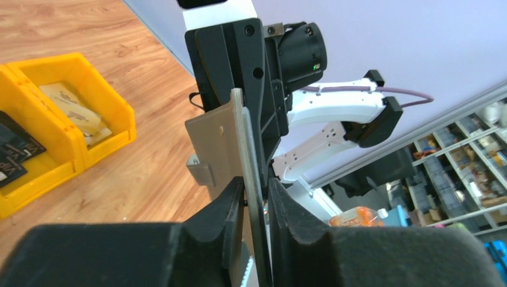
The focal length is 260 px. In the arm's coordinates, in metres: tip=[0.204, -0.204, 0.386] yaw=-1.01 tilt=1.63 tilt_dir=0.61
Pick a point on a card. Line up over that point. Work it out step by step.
Card: at (34, 149)
Going straight down, the gripper lands: below the image
Gap right in the image ≈ -0.148 m
Gap up in the image ≈ 0.176 m
Image right, in the arm's axes = (cos(yaw), sin(yaw)) = (cos(-1.01), sin(-1.01)) = (0.532, -0.847)
Image up, in the arm's axes = (-sin(yaw), cos(yaw)) = (0.847, 0.532)
Move = gap right × image right + gap up × image up = -0.148 × (0.532, -0.847) + 0.176 × (0.847, 0.532) = (0.070, 0.219) m
Target = tip + move = (0.204, -0.204) + (0.070, 0.219) = (0.274, 0.015) m
Distance to move = √(0.070² + 0.219²) = 0.230 m
Lined up before the move (within 0.02 m)? 0.230 ≥ 0.02, so no
